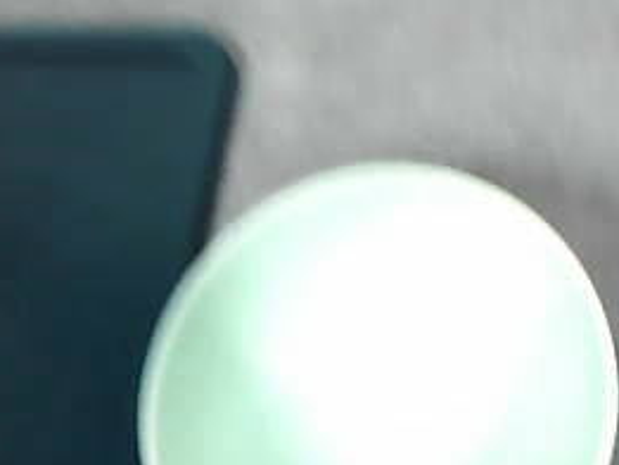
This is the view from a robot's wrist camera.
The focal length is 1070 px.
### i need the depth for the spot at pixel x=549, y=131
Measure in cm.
36.7 cm

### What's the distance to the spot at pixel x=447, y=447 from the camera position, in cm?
34.3 cm

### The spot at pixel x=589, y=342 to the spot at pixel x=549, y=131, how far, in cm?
10.3 cm

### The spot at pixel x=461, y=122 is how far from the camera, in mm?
380 mm

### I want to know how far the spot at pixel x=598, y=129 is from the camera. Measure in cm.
36.1 cm

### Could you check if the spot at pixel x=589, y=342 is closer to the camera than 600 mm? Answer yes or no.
yes

